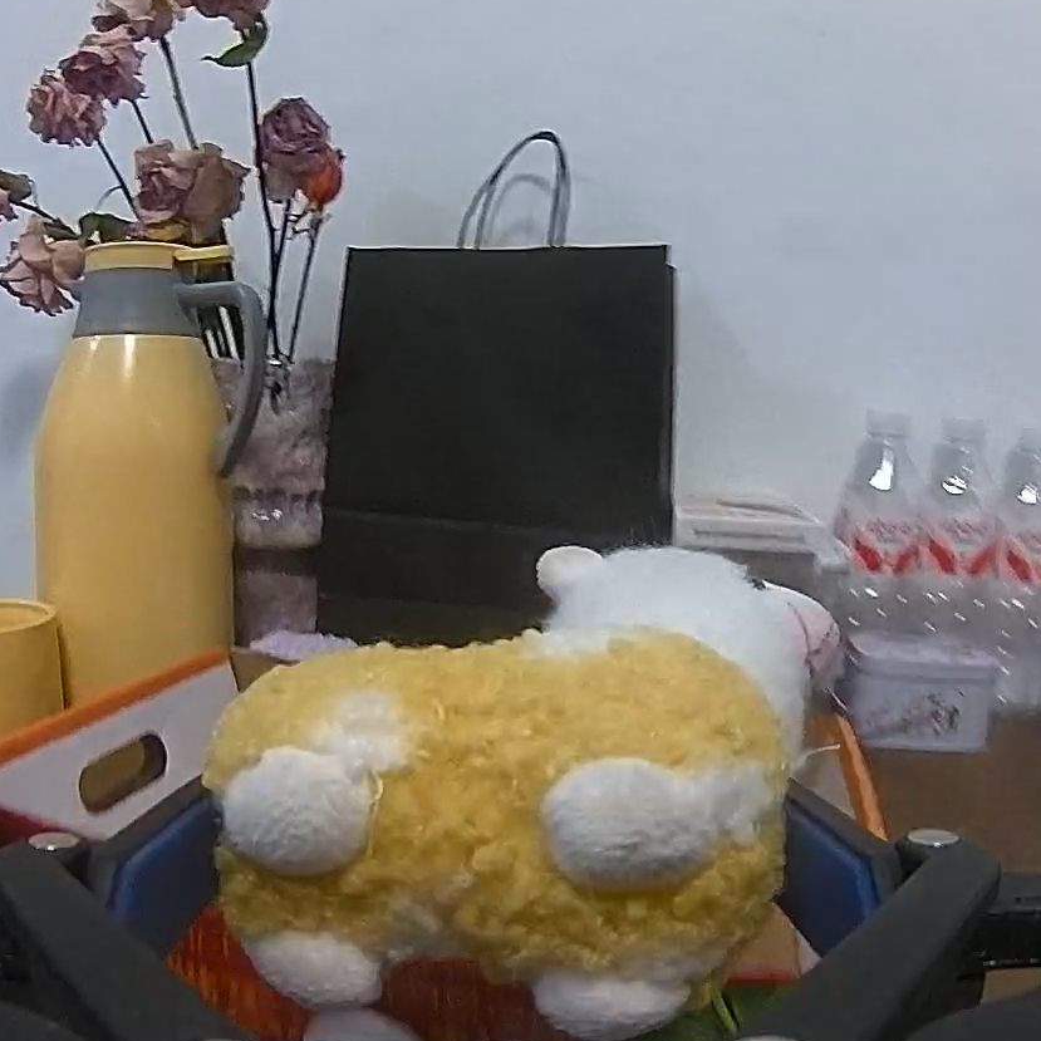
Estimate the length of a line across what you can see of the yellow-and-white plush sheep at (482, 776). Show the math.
Actual span ≈ 8.0 cm
Edge pixels: (211, 744), (783, 812)
Span in the image = sqrt((783 - 211)^2 + (812 - 744)^2) = 576 px
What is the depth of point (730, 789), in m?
0.114
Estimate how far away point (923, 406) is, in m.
0.677
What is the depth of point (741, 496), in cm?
70.2
